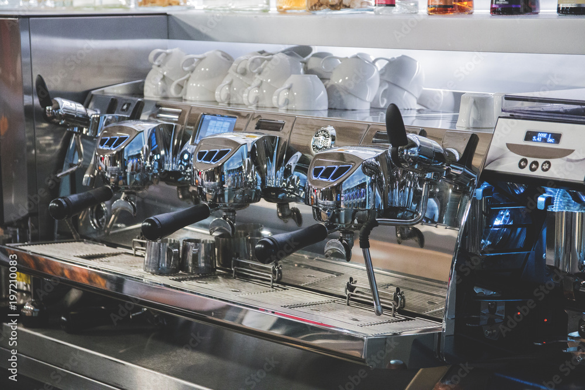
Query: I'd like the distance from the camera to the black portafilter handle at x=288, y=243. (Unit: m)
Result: The depth of the black portafilter handle at x=288, y=243 is 1.90 meters.
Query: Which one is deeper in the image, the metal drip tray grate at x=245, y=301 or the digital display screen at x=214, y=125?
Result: Ranking the digital display screen at x=214, y=125 and the metal drip tray grate at x=245, y=301 by depth, the farther comes out as the digital display screen.
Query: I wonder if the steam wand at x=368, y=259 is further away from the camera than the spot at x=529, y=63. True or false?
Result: False.
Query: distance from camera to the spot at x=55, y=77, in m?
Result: From where the picture was taken, the spot at x=55, y=77 is about 2.62 meters away.
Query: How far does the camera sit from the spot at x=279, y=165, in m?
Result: Looking through the camera, the spot at x=279, y=165 is about 2.21 meters away.
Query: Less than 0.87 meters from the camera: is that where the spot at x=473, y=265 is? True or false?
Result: False.
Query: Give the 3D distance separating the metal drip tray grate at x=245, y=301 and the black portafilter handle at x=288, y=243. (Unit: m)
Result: The metal drip tray grate at x=245, y=301 and the black portafilter handle at x=288, y=243 are 0.18 meters apart.
